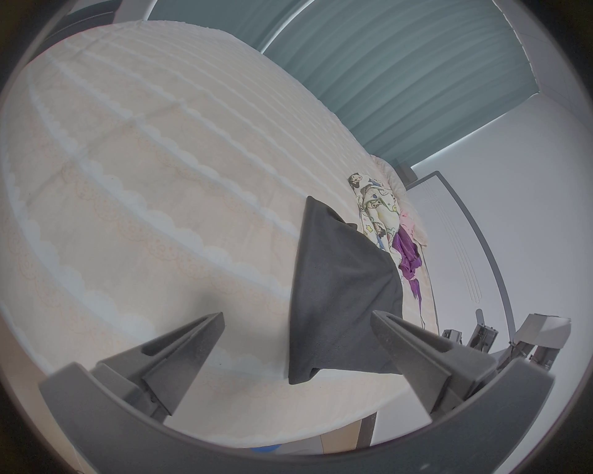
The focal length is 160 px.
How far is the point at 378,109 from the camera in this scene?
3.509ft

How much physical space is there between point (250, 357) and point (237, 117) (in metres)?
0.326

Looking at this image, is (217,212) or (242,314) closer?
(242,314)

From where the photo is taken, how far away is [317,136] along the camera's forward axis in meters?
0.443

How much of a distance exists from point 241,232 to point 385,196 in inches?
15.26

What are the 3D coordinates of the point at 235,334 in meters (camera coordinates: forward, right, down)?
(0.108, -0.047, 0.075)

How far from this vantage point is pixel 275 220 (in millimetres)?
191

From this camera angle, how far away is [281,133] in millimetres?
297

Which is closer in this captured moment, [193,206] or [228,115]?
[193,206]

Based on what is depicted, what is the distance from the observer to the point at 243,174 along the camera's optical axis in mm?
185

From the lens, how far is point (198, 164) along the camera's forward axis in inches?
5.74

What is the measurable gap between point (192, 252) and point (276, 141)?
0.250 meters

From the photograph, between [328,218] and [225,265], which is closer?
[225,265]

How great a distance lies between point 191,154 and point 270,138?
16.3cm

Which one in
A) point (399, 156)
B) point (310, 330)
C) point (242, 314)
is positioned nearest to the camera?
point (242, 314)

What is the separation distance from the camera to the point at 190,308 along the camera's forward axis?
0.314ft

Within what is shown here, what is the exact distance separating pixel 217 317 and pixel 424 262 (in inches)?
48.01

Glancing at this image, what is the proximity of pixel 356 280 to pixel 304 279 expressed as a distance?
93mm

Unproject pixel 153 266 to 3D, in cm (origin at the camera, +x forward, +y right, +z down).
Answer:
(8.9, -10.1, 2.1)

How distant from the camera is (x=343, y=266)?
21.0 cm

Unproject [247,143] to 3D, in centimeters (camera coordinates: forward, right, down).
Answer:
(21.4, -7.3, -14.2)

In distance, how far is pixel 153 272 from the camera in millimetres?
88

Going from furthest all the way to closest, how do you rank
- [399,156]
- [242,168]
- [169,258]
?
[399,156], [242,168], [169,258]
